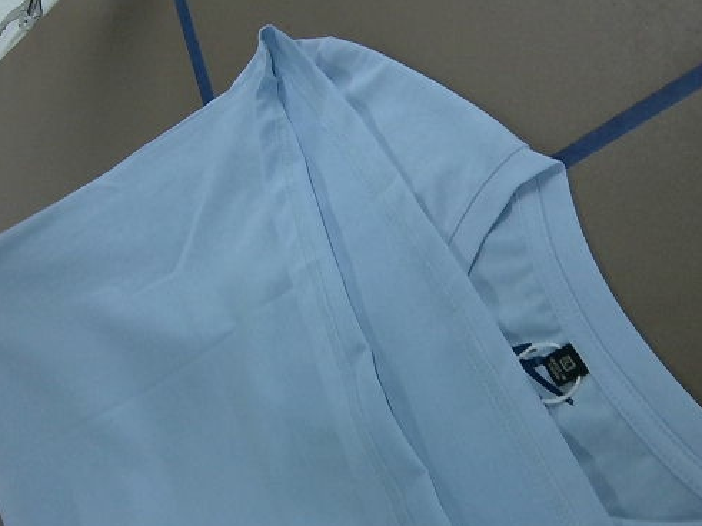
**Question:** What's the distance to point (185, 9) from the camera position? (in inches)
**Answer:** 19.7 inches.

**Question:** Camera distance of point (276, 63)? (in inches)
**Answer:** 16.9 inches.

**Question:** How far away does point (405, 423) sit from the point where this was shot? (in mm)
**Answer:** 313 millimeters.

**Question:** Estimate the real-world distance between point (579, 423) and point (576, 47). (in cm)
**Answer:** 17.7 centimeters.

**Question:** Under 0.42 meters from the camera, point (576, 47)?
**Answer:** Yes.

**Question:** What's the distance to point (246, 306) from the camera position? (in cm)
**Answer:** 38.9 centimeters.

